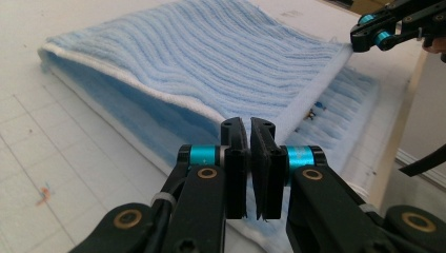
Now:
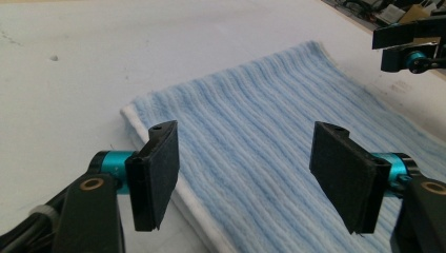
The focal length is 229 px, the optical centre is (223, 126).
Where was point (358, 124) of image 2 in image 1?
[235, 32]
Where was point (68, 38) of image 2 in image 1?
out of view
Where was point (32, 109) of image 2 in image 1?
out of view
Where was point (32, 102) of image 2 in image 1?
out of view
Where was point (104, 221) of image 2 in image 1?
on the gripper
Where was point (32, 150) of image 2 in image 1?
out of view
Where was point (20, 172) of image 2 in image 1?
out of view
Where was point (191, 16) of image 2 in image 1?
out of view
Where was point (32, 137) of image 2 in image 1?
out of view
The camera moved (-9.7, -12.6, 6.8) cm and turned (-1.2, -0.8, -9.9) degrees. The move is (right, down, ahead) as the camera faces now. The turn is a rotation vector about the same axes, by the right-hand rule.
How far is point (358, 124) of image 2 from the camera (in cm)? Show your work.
Same point in image 1: (235, 32)
Lens distortion: small
Without the rotation = (235, 32) rotated by (1.2, 0.8, 9.9) degrees = (255, 30)
Parallax in x = 255 − 358 = -103 px
Pixels from centre = 255 − 223 = 32 px
Depth = (focal length × move right − pixels from centre × move ahead) / parallax = (229 × (-9.7) − 32 × 6.8) / (-103) = (-2221.3 − 217.6) / (-103) = -2438.9 / (-103) = 23.7 cm
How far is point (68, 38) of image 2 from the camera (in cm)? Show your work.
Same point in image 1: out of view, so can't triangulate
Depth ≈ 20.5 cm
